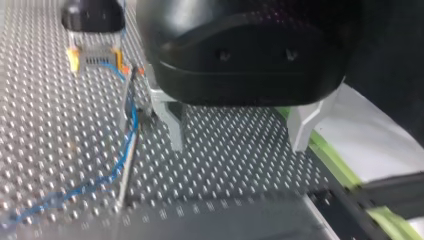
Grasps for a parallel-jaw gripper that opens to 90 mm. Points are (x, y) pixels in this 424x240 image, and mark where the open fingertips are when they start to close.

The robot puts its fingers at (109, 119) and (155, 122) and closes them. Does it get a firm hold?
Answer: No

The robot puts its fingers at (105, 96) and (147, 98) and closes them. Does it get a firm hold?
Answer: Yes

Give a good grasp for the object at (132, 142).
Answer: [[106, 112], [157, 96]]

